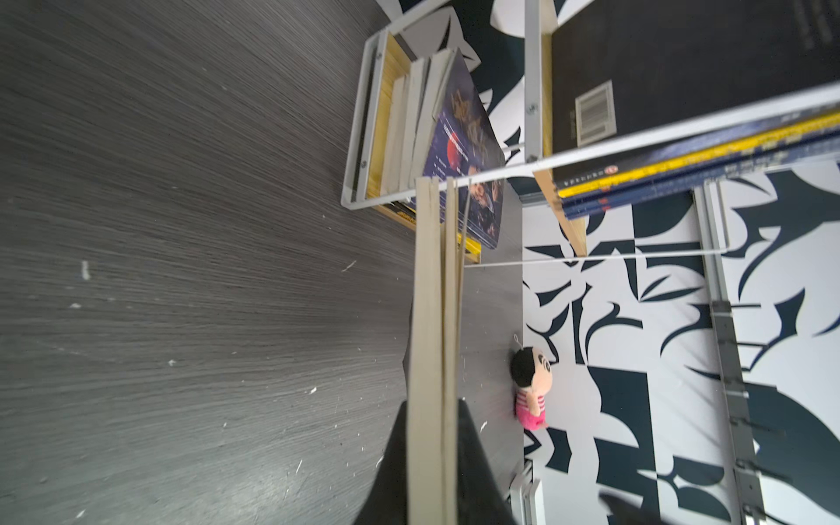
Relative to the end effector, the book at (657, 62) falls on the right.
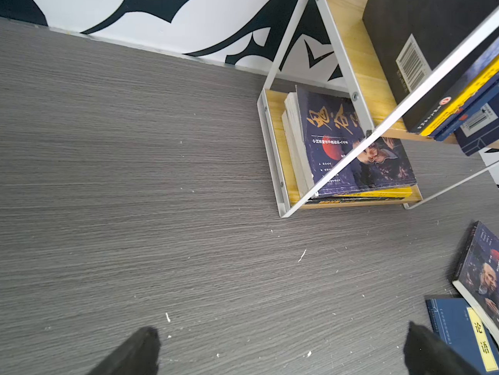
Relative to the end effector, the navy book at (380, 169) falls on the right.
